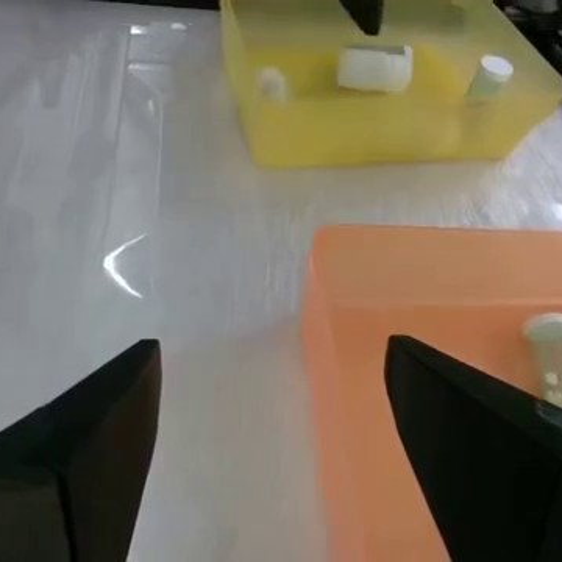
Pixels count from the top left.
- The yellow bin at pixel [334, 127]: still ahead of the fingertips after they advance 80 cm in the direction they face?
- no
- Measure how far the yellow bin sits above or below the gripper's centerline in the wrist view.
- 2.7 cm up
